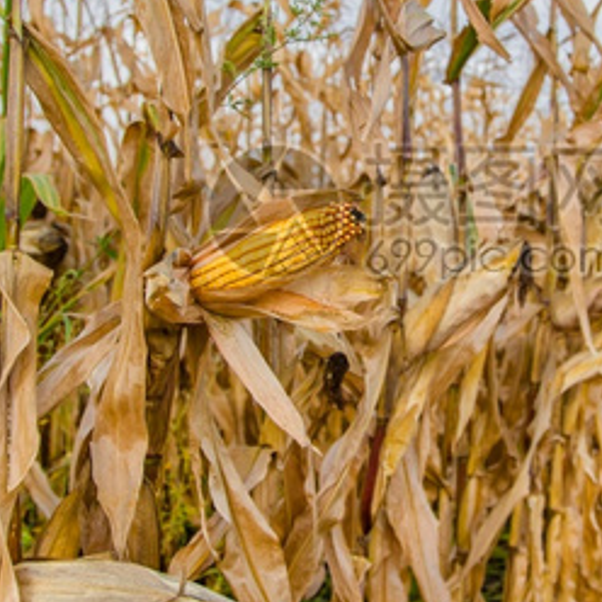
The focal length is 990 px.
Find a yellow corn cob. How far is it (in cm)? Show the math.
Location: (270, 253)
Opposite edges: (190, 287), (362, 214)
Span in the image = sqrt((362 - 190)^2 + (287 - 214)^2) = 187 px
Actual span ≈ 14.2 cm
Depth = focal length * actual span / span in the image = 990 * 14.2 / 187 = 75.2 cm
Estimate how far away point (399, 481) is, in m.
0.981
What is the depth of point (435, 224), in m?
1.094
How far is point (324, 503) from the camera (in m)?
0.898
